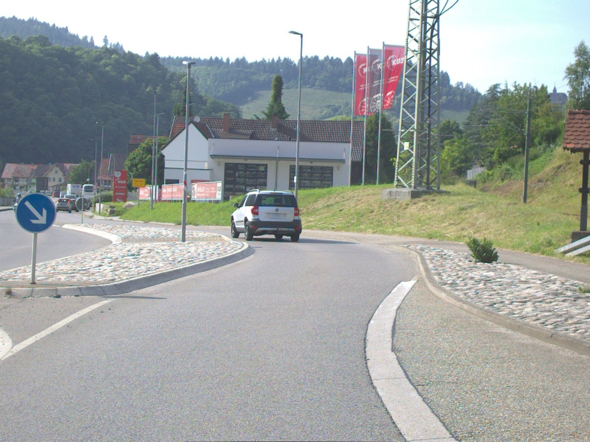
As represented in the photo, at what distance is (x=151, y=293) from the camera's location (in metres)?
18.4

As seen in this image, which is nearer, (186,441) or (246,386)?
(186,441)

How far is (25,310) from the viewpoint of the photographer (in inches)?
621

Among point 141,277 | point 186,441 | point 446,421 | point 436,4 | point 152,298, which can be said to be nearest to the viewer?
point 186,441

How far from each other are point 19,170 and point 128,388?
30.9 ft

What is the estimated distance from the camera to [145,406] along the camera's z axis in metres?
9.06

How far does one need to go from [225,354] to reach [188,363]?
84 centimetres

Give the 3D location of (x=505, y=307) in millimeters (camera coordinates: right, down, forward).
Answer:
(2635, 1083, 15902)

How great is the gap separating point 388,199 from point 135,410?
42.2 meters

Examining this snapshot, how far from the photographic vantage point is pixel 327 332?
13.8m

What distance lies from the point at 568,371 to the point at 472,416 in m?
2.46

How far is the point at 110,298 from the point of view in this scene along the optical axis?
1771cm

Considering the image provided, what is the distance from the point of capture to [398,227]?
44.9 meters

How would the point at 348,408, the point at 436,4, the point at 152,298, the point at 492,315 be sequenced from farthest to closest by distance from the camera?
the point at 436,4 > the point at 152,298 > the point at 492,315 > the point at 348,408

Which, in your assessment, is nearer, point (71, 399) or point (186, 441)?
point (186, 441)

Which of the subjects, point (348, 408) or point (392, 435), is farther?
point (348, 408)

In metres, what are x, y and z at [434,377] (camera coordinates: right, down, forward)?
(1.15, 1.27, 10.36)

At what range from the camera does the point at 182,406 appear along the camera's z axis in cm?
907

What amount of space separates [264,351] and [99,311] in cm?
438

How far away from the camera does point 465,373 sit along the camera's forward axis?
10536 millimetres

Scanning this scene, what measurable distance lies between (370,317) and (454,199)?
3235 centimetres

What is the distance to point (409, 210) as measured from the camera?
157 feet

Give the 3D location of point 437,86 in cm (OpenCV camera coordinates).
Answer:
(573, -539, 5077)
